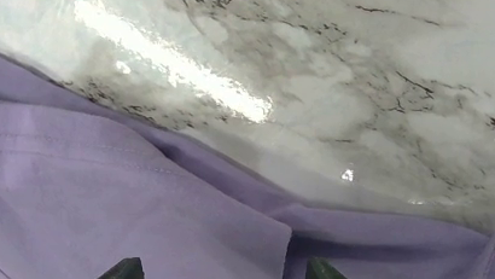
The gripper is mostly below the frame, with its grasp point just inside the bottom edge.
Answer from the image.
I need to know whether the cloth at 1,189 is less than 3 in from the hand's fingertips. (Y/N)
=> N
